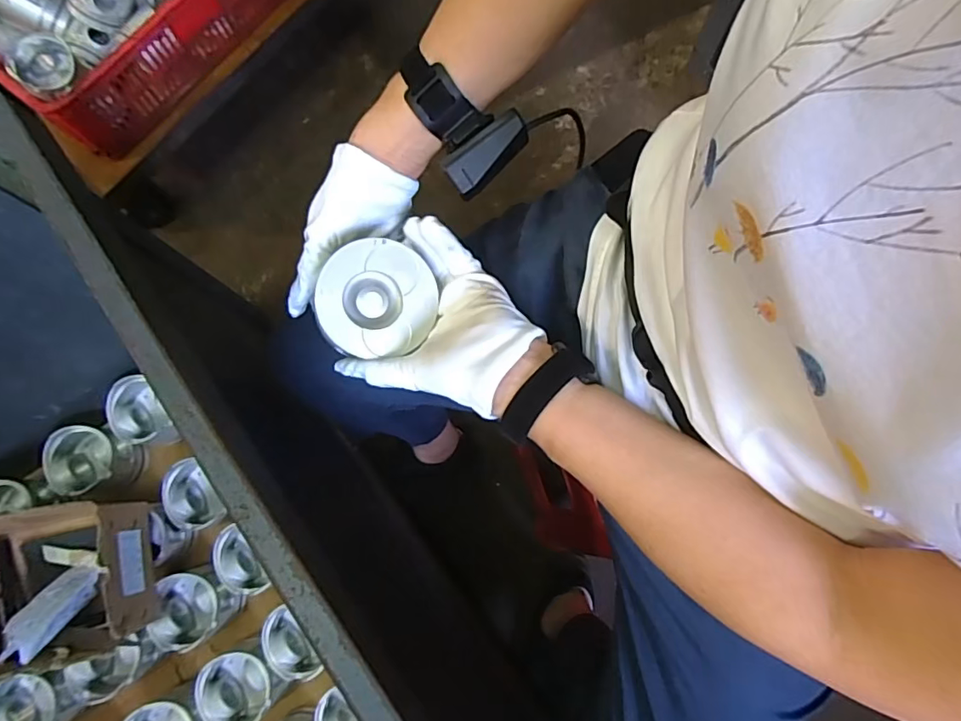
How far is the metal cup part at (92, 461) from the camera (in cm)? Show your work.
Edges: (41, 460), (143, 460)
Real size ≈ 14.4 cm
Size in the image = 143 − 41 = 102 px
Focal length ≈ 530 px
Distance = focal length × real size / size in the image = 530 × 14.4 / 102 = 74.8 cm
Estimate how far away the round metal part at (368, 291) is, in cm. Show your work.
Edges: (312, 300), (439, 300)
Real size ≈ 10.0 cm
Size in the image = 439 − 312 = 127 px
Distance = focal length × real size / size in the image = 530 × 10.0 / 127 = 41.7 cm
